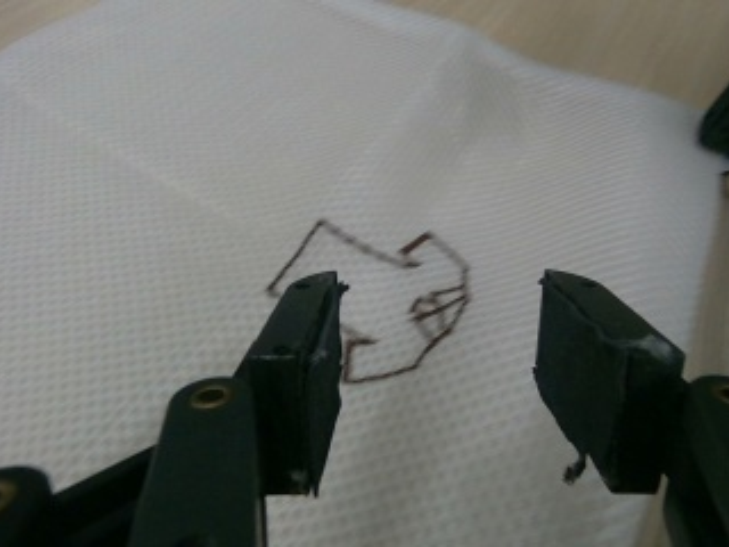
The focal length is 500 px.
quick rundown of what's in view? A white textured cloth with a dark line drawing on it, a light wood-look surface, two black gripper fingers and a dark object at the right edge.
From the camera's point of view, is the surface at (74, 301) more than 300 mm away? Nope.
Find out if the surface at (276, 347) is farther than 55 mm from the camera Yep.
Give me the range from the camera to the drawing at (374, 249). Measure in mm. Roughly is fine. 178 mm.
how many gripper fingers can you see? Two
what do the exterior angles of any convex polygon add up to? They always add up to 360 degrees, taking one at each vertex.
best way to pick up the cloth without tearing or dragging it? Pinch a raised fold or an edge gently and lift it slowly straight up.
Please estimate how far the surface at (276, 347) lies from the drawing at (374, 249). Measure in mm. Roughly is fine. 105 mm.
